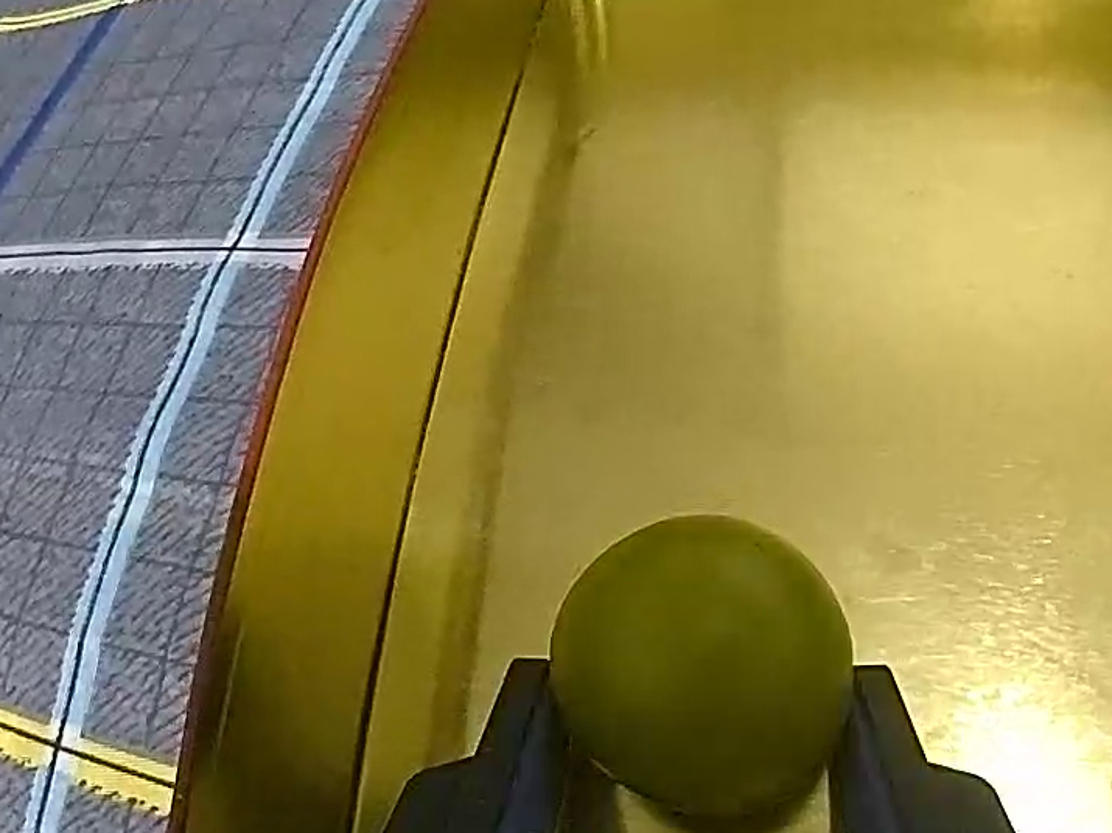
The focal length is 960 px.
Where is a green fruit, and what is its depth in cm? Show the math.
Position in the image: (703, 653)
Edges: (572, 587), (837, 738)
Apparent size = sqrt((837 - 572)^2 + (738 - 587)^2) = 305 px
Actual size: about 3.5 cm
Distance from the camera = focal length * actual size / apparent size = 960 * 3.5 / 305 = 11.0 cm
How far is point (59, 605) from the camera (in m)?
0.15
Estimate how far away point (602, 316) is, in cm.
16.8
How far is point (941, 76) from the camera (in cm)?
19.2
